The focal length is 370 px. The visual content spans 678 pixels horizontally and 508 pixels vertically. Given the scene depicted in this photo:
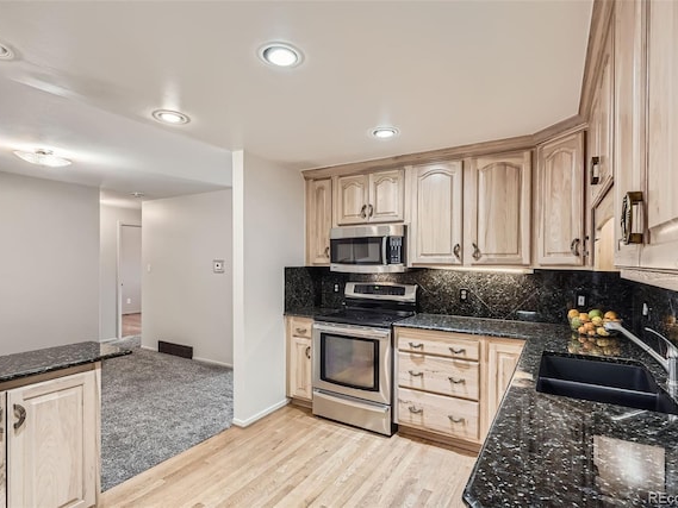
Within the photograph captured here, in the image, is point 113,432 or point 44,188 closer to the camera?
point 113,432

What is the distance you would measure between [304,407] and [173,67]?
2.95 metres

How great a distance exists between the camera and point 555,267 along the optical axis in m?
2.50

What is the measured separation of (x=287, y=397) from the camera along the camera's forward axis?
3.55 m

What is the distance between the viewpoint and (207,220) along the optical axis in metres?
5.12

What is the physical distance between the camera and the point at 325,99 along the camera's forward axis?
6.62 feet

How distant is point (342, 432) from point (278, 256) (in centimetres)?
162

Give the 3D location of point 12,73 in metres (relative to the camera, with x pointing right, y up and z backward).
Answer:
(-1.55, 0.86, -1.77)

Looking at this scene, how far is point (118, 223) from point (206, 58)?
6.21 metres

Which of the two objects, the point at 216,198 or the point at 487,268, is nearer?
the point at 487,268

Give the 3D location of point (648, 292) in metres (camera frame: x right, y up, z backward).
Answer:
(1.78, -0.22, -2.07)

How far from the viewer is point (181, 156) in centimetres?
333

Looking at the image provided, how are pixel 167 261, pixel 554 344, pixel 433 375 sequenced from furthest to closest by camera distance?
pixel 167 261 → pixel 433 375 → pixel 554 344

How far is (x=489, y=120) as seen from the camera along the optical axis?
2.33 meters

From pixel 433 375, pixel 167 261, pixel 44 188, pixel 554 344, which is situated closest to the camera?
pixel 554 344

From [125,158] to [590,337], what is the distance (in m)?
4.04

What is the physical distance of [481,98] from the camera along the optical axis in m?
2.00

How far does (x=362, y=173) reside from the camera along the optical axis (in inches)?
133

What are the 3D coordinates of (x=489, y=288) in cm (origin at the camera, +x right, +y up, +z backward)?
(127, -29, -307)

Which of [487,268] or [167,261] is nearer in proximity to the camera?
[487,268]

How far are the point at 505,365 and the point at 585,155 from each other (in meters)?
1.48

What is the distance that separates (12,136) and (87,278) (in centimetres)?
252

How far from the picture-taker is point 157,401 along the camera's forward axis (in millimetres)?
3597
